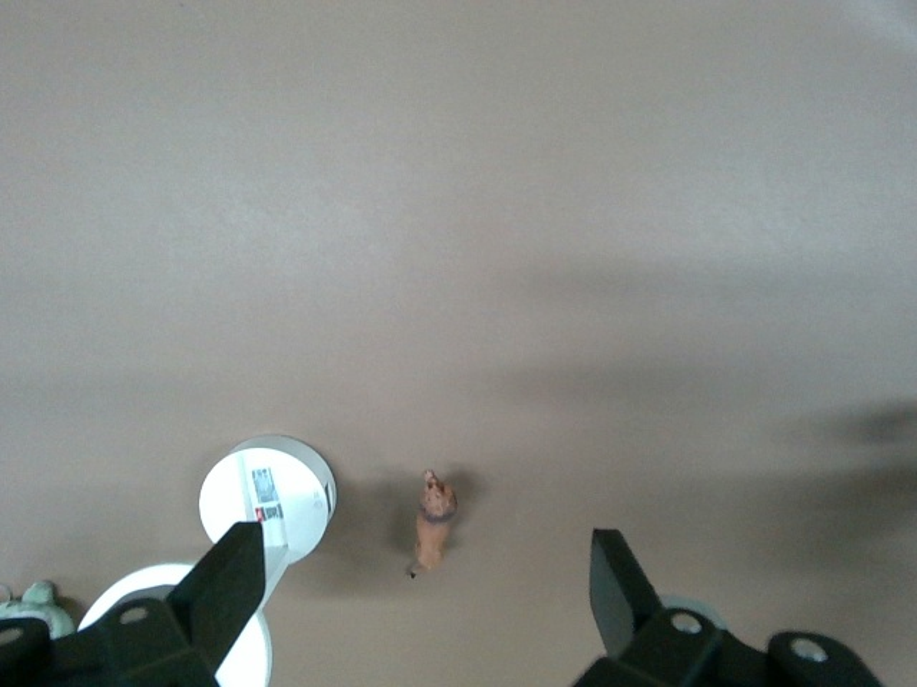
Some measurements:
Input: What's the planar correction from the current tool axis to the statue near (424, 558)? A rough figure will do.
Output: Left: 2 centimetres, down: 16 centimetres.
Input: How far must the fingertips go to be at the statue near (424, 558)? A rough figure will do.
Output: 36 centimetres.
